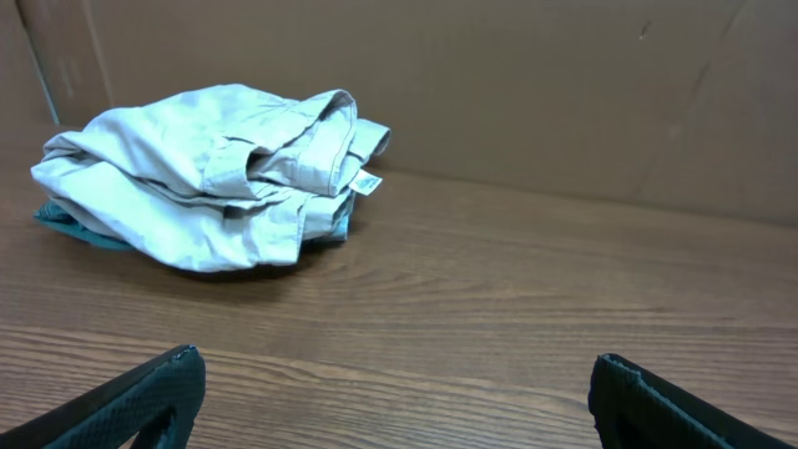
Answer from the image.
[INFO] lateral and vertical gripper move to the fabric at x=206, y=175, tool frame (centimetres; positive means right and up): [-15.9, -3.6]
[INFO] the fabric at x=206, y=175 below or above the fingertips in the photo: above
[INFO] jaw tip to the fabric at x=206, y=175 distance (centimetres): 29.2
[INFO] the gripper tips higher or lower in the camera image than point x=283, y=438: higher
